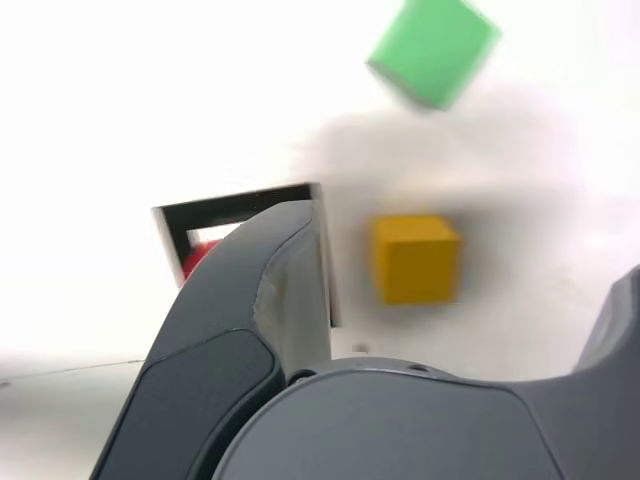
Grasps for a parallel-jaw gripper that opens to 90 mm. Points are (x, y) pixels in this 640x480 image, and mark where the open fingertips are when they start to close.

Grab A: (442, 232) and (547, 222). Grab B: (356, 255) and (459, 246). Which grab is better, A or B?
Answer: B

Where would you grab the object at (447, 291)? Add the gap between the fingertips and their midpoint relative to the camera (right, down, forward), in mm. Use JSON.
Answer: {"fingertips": [[402, 306], [419, 185]], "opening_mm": 82, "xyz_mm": [58, 6, 241]}

